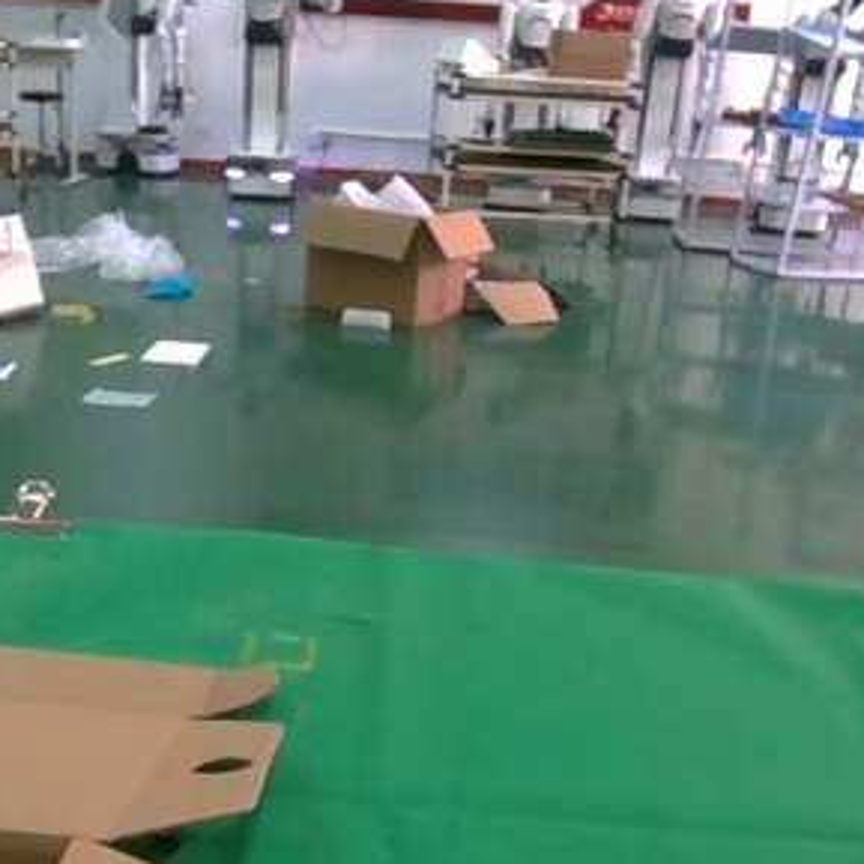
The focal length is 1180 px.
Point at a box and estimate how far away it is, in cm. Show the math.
Position in the image: (399, 264)
Endpoints: (309, 258), (464, 272)
Apparent span = sqrt((464 - 309)**2 + (272 - 258)**2) = 156 px
True span ~ 56.2 cm
Distance from the camera = focal length * true span / apparent span = 1180 * 56.2 / 156 = 425.1 cm
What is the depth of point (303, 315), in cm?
420.3
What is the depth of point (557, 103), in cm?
532.8
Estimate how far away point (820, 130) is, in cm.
485.2
